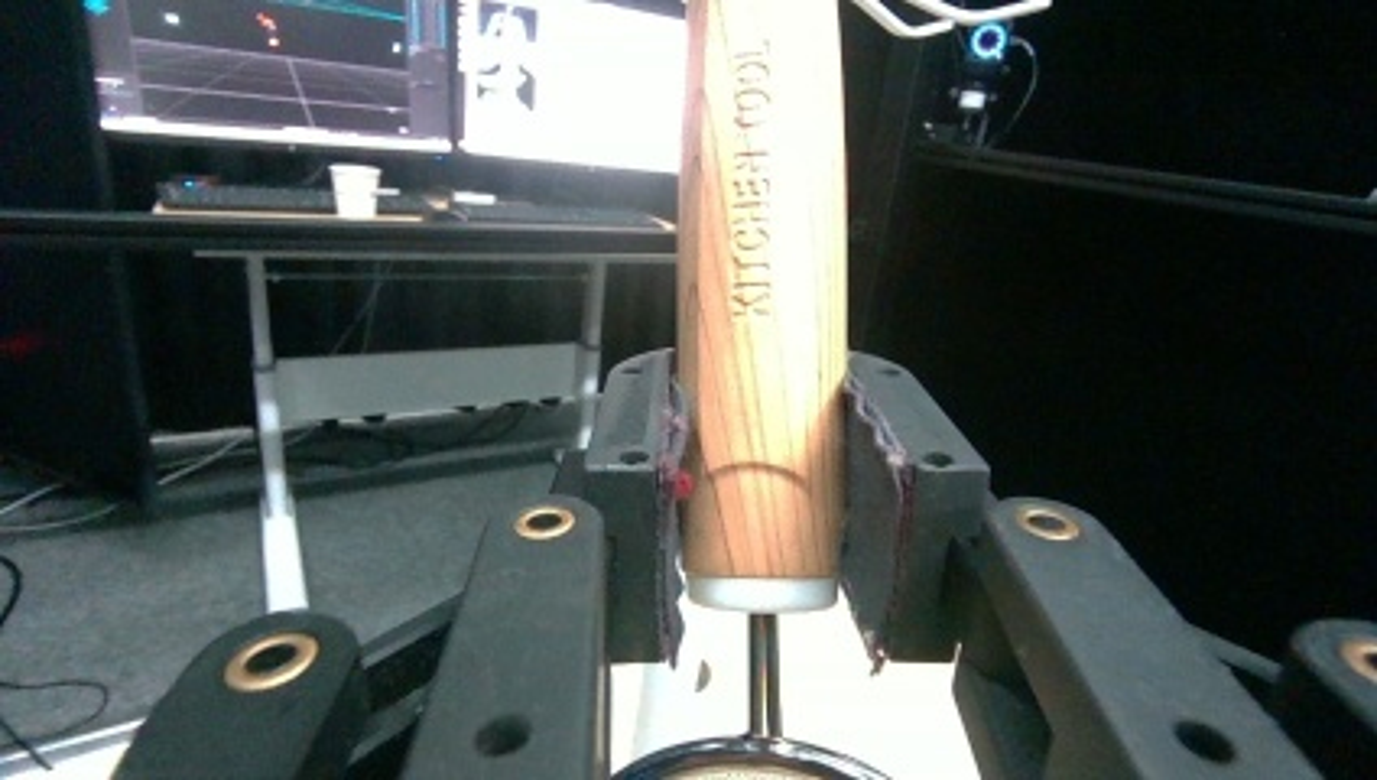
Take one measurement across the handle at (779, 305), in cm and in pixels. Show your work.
Real span ≈ 2.3 cm
Endpoints: (680, 305), (846, 305)
Span in the image = 846 - 680 = 166 px
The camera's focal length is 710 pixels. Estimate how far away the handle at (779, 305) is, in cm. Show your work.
Depth = focal length · real span / span in the image = 710 · 2.3 / 166 = 9.8 cm
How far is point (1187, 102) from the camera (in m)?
1.106
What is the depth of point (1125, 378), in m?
1.189
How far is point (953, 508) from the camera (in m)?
0.076
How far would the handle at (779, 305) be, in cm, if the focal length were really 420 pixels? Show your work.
Depth = focal length · real span / span in the image = 420 · 2.3 / 166 = 5.8 cm
